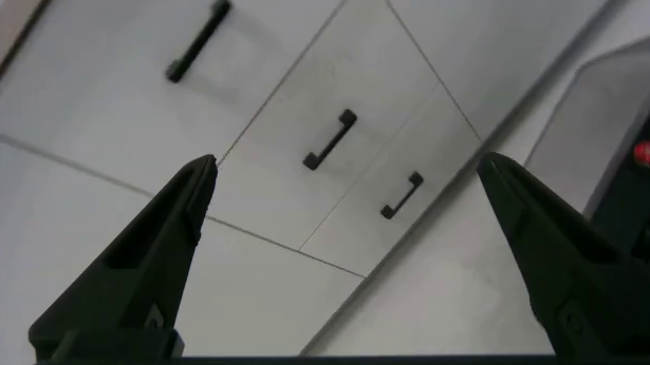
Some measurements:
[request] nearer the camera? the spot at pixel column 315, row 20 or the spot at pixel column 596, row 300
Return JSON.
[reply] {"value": "spot at pixel column 596, row 300"}
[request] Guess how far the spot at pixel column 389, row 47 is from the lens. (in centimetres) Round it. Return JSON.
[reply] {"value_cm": 47}
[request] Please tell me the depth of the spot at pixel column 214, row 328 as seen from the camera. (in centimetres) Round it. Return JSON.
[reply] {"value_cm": 57}
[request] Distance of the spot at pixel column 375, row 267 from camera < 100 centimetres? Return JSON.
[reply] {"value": true}
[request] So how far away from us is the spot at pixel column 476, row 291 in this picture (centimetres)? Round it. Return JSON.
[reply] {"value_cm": 66}
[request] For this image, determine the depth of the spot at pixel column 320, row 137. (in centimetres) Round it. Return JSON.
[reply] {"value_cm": 49}
